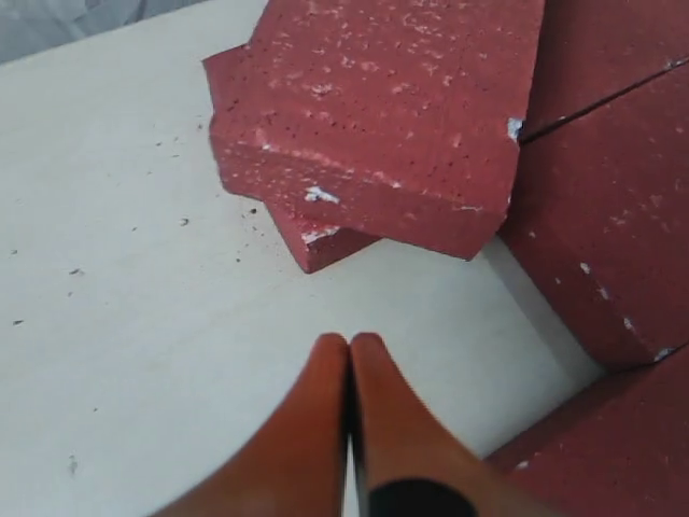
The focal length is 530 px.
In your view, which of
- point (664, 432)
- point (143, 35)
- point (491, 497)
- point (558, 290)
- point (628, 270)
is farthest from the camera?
point (143, 35)

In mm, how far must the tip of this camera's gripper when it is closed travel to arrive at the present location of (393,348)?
163

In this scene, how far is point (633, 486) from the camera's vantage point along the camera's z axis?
0.212 m

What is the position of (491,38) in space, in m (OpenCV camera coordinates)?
(0.064, -0.085, 0.232)

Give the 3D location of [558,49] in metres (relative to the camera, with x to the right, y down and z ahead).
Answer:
(0.119, -0.102, 0.296)

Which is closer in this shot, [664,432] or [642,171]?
[664,432]

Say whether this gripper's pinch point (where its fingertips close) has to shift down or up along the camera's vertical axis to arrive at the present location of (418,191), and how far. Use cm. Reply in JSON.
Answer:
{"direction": "up", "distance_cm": 4.8}

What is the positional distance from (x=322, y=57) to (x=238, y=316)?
13.8 centimetres

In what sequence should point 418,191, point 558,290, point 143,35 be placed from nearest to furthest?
1. point 418,191
2. point 558,290
3. point 143,35

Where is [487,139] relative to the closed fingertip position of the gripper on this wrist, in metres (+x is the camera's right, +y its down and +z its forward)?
(0.055, -0.069, 0.090)

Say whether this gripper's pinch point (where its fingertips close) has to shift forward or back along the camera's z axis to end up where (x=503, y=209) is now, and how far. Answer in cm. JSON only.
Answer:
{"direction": "forward", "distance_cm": 7.7}

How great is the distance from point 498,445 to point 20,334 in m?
0.242

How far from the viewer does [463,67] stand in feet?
0.734

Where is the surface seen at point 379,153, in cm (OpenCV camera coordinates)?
(1.4, -3.1, 20.2)

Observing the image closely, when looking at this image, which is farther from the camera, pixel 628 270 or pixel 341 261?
pixel 341 261

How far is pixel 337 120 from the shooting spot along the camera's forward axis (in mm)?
207

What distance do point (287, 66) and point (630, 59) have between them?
20.1 centimetres

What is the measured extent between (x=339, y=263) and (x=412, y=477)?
230 millimetres

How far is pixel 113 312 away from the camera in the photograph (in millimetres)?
273

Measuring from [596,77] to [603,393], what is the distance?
16.5cm

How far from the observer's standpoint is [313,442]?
75mm

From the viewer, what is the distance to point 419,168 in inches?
7.92

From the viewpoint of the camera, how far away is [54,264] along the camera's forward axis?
0.280 m

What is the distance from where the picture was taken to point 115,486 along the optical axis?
0.242 m

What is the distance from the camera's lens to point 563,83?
0.286m

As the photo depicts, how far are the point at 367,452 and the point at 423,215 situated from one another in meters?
0.148

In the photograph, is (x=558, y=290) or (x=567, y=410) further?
(x=558, y=290)
